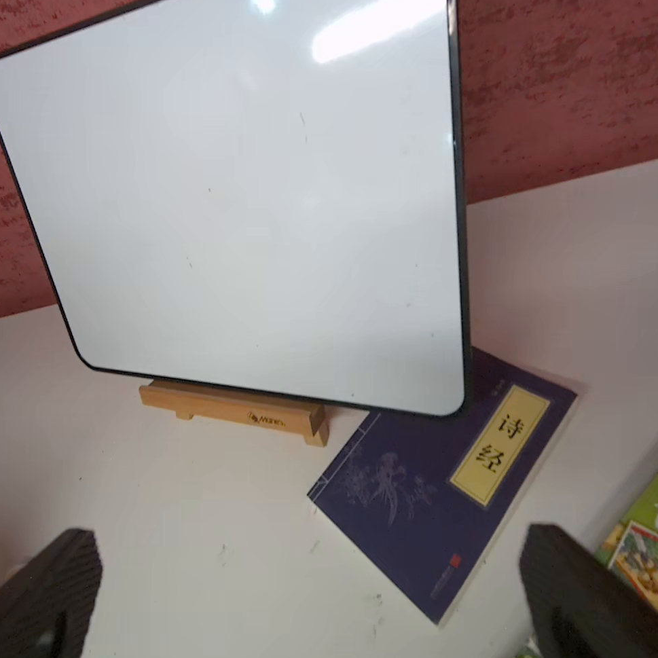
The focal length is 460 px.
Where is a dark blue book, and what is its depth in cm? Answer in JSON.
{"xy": [417, 487], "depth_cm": 35.0}
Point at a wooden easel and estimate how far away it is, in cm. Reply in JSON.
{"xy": [295, 416], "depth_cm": 37.1}
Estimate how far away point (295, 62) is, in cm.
28.5
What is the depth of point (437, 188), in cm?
27.4
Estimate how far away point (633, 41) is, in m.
0.425
